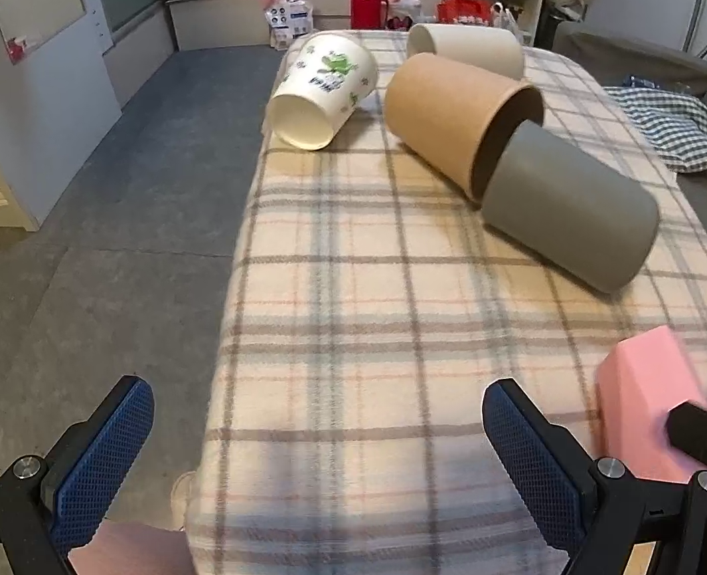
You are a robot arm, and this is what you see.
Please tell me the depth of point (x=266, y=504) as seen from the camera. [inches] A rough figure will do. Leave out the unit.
6
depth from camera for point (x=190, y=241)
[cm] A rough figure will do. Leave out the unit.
91
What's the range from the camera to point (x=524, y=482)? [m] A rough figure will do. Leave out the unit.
0.08
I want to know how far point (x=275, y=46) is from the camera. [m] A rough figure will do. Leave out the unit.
1.55
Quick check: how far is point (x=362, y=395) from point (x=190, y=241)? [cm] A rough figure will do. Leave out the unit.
83
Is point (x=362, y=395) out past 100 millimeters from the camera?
Yes.
